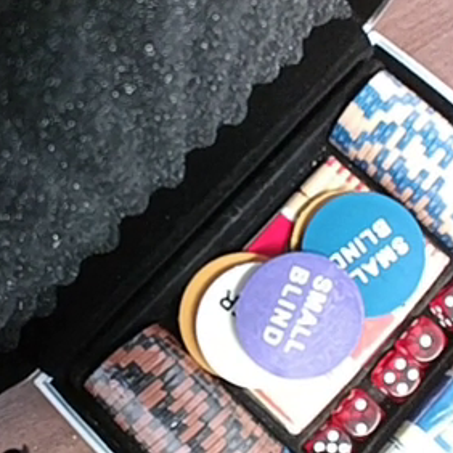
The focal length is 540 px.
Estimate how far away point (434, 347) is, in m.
0.189
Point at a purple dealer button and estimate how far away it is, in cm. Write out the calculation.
Location: (301, 307)
Opposite edges: (255, 361), (343, 272)
Size in the image = √((343 − 255)² + (361 − 272)²) = 125 px
Actual size ≈ 4.5 cm
Depth = focal length × actual size / size in the image = 540 × 4.5 / 125 = 19.4 cm
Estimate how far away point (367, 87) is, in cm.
19.7
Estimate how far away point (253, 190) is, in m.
0.200
